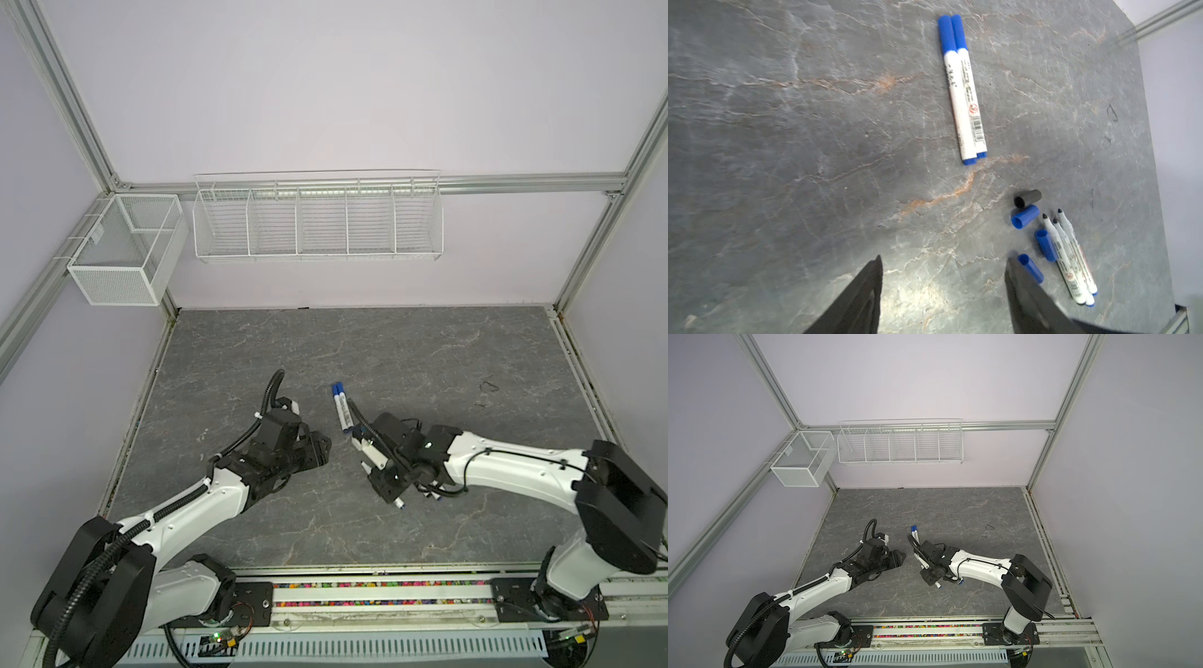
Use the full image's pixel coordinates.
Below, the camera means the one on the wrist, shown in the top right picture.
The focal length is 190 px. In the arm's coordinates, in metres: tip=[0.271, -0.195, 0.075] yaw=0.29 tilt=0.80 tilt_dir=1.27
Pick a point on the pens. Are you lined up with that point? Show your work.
Pens: pixel (962, 102)
Going straight down, the gripper lands at: (897, 246)
Error right in the image ≈ 0.053 m
Error up in the image ≈ 0.117 m
Image right, in the arm's axes = (cos(yaw), sin(yaw)) = (cos(0.29), sin(0.29)) = (0.958, 0.286)
Image up, in the arm's axes = (-sin(yaw), cos(yaw)) = (-0.286, 0.958)
Move = error right × image right + error up × image up = 0.053 × (0.958, 0.286) + 0.117 × (-0.286, 0.958) = (0.017, 0.127) m
Target = tip + move = (0.271, -0.195) + (0.017, 0.127) = (0.288, -0.068) m
Distance to move = √(0.017² + 0.127²) = 0.128 m
Lined up (within 0.02 m)? 0.128 ≥ 0.02, so no
